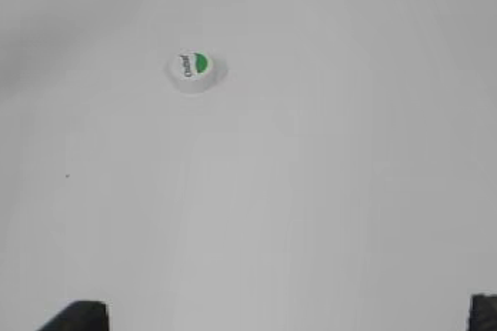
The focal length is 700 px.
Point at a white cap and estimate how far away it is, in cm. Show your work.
Pixel: (192, 72)
Endpoints: (167, 72), (217, 72)
Size in the image = 217 - 167 = 50 px
Physical size ≈ 3.3 cm
Depth = focal length * physical size / size in the image = 700 * 3.3 / 50 = 46.2 cm
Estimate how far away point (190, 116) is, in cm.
46.0
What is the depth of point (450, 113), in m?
0.466
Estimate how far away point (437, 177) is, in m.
0.434
